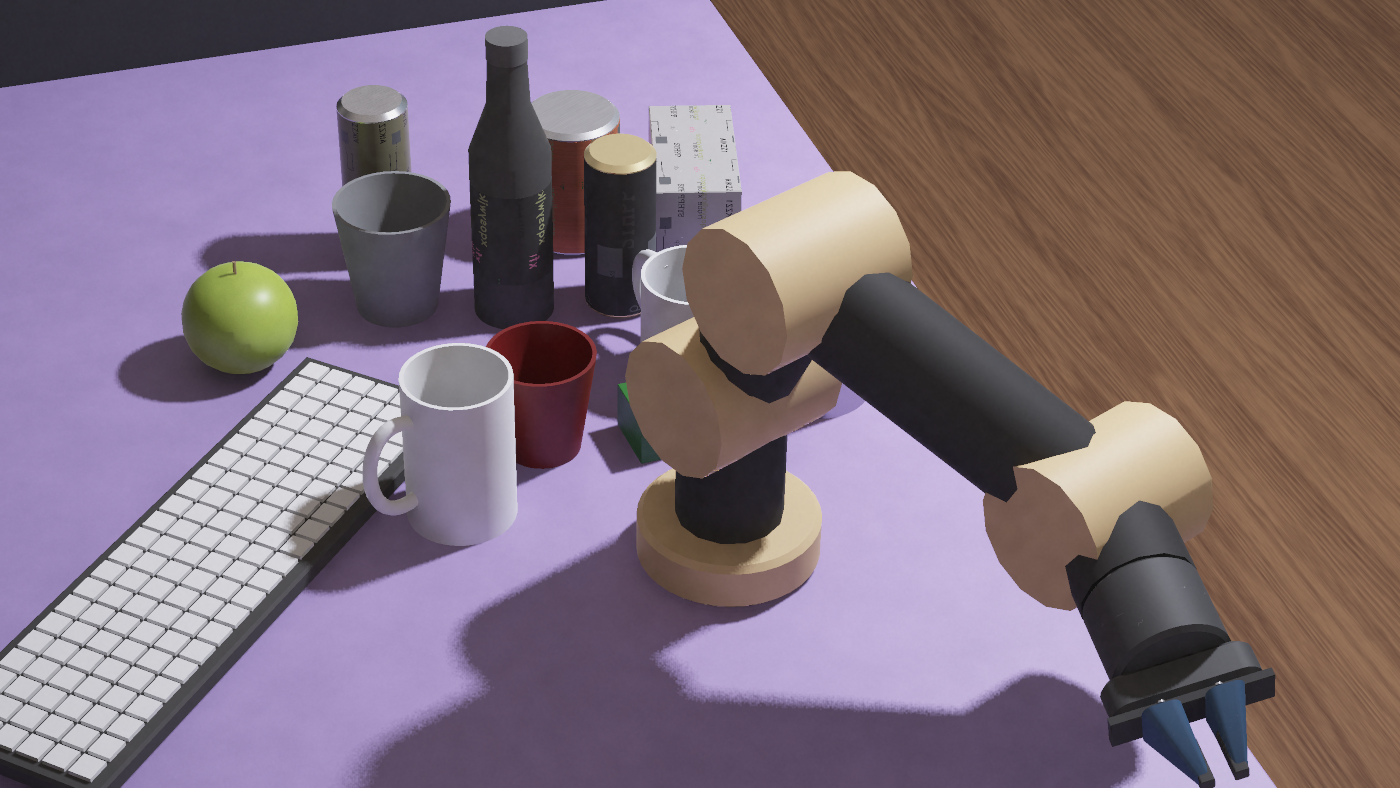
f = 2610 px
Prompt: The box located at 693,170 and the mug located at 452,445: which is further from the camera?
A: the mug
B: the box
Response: B

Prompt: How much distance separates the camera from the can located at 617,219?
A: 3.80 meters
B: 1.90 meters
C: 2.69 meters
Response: B

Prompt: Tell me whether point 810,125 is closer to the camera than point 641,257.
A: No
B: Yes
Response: A

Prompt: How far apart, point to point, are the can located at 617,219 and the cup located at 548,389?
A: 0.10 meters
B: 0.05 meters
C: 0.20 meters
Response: C

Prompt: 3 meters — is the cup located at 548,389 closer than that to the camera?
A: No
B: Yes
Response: B

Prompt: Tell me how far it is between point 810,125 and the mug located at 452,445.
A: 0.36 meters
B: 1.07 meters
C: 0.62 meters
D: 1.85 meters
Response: D

